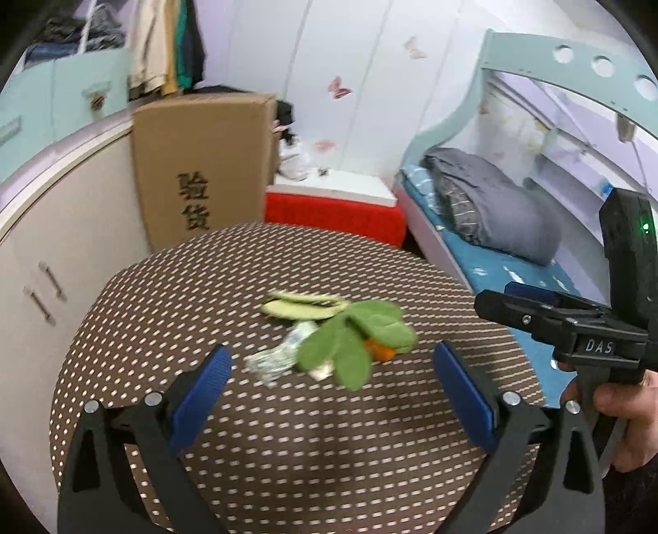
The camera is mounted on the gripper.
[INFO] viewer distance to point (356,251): 35.2 centimetres
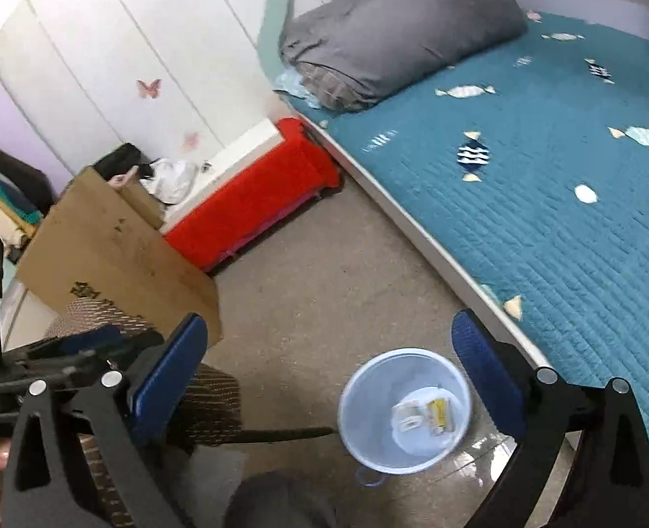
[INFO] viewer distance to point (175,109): 119.4 centimetres
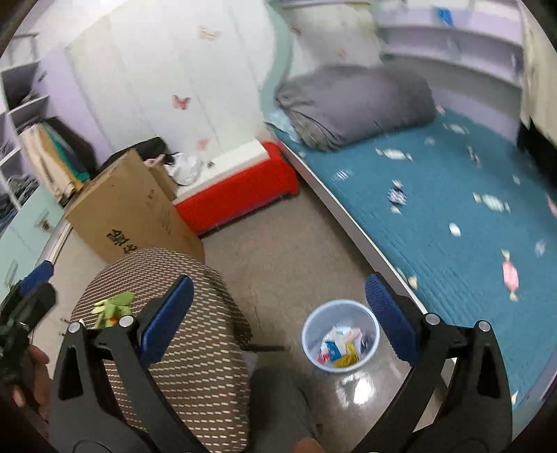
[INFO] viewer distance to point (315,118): 93.0 centimetres
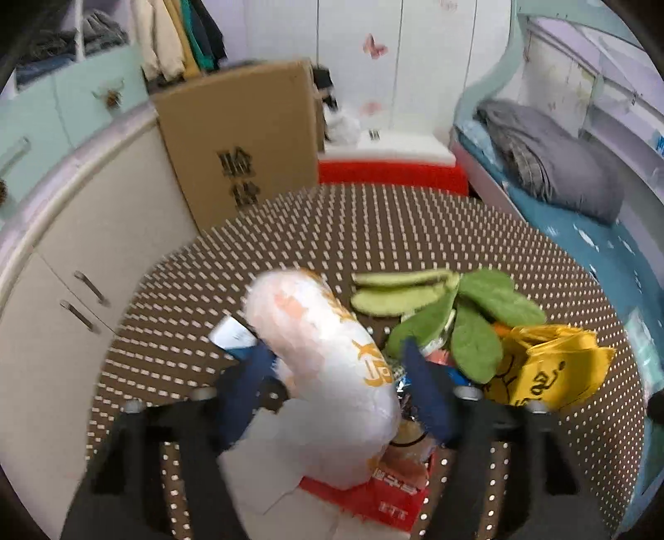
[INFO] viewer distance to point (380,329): 17.6 centimetres
